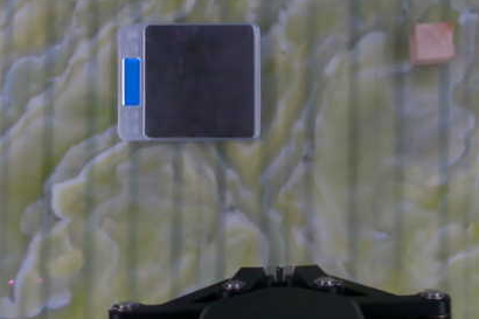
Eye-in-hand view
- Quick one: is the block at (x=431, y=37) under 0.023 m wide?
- nope
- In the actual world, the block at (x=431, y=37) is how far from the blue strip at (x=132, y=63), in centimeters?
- about 26.3 cm
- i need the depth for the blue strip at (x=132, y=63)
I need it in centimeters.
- about 47.6 cm
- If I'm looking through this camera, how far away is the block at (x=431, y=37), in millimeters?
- about 447 mm
